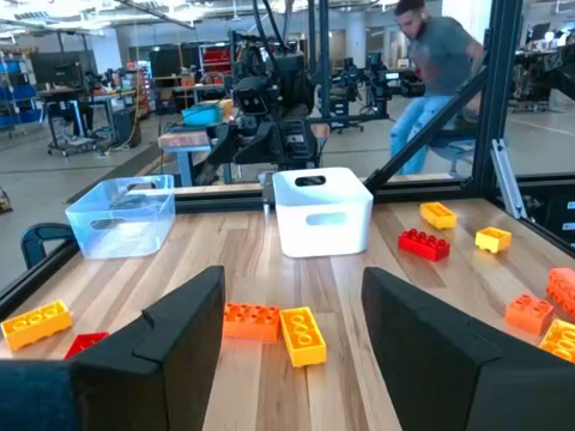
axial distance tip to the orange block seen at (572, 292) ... 25.4cm
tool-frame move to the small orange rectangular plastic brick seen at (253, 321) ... 2.4cm to the left, then 18.3cm down, then 24.7cm forward
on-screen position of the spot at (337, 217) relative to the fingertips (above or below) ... above
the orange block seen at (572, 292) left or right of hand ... right
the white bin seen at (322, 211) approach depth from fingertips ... 41.2cm
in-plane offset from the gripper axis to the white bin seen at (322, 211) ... 6.8cm to the right, then 11.8cm down
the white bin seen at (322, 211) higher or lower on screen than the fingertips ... higher
